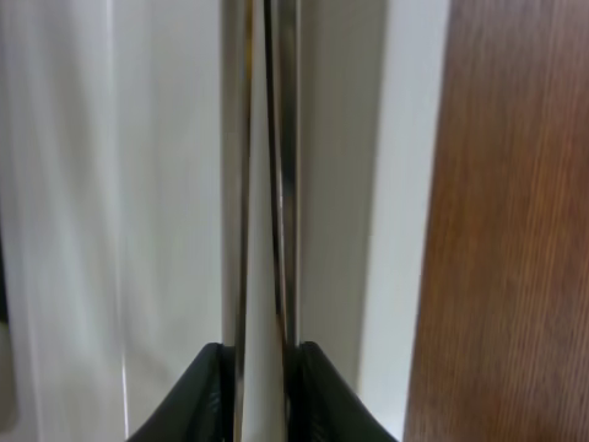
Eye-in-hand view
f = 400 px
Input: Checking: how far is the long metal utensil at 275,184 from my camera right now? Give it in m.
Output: About 0.153 meters
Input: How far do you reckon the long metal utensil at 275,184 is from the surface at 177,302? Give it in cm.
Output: About 6.2 centimeters
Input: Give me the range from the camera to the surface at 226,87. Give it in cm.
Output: About 14.5 centimeters
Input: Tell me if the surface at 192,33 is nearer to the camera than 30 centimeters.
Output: Yes
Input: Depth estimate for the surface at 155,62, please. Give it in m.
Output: About 0.139 meters
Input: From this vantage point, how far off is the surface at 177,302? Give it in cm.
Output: About 15.8 centimeters
